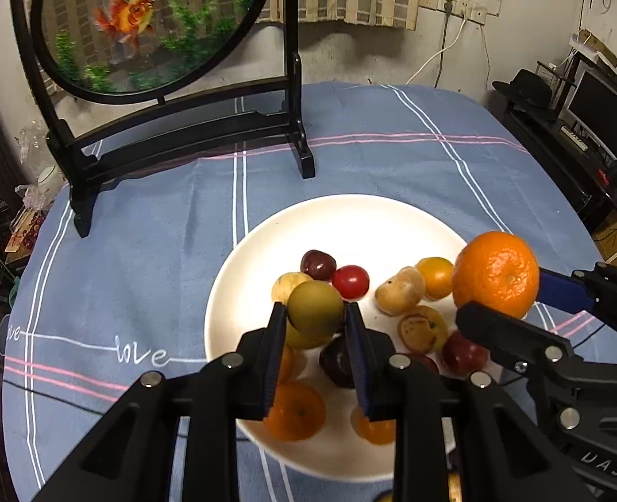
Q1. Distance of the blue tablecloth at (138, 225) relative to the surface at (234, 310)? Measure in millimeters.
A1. 185 mm.

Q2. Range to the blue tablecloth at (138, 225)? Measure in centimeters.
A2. 29.0 cm.

